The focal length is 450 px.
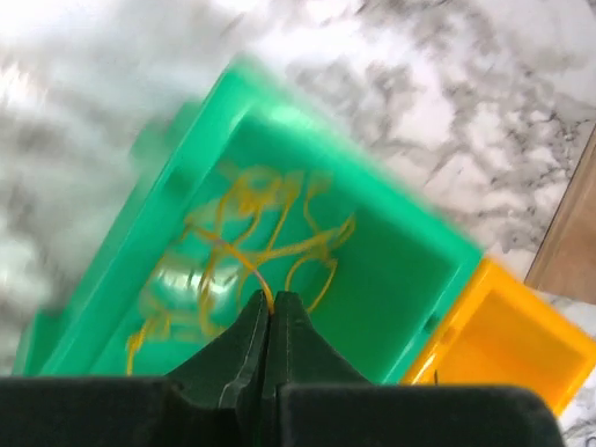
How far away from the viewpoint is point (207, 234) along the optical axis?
0.680 ft

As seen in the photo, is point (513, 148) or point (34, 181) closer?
point (34, 181)

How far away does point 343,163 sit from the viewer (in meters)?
0.14

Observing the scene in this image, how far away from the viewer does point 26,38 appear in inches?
6.40

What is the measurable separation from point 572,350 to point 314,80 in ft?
0.60

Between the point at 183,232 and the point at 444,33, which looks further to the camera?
the point at 444,33

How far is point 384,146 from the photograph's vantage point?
0.24 m

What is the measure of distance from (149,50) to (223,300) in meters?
0.11

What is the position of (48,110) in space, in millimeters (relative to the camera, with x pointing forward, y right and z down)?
(171, -94, -42)

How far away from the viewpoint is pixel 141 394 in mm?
32

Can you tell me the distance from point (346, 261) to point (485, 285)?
0.07 meters

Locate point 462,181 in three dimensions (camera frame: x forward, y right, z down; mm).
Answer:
(264, 95, -24)

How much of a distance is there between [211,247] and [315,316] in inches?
2.44

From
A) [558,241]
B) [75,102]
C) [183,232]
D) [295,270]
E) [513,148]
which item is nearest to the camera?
[75,102]

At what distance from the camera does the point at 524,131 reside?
273mm

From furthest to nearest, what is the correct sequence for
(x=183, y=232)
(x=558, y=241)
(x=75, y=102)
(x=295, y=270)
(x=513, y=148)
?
(x=558, y=241)
(x=513, y=148)
(x=295, y=270)
(x=183, y=232)
(x=75, y=102)

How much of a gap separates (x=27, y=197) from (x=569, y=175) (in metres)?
0.31

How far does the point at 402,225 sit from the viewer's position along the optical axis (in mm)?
155

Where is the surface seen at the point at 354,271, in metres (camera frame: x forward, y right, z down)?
(0.211, 0.026, 0.023)

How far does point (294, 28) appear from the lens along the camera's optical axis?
0.20m

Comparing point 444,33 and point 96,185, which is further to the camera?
point 444,33

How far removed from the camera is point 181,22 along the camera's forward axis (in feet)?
0.59

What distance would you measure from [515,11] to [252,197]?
174mm
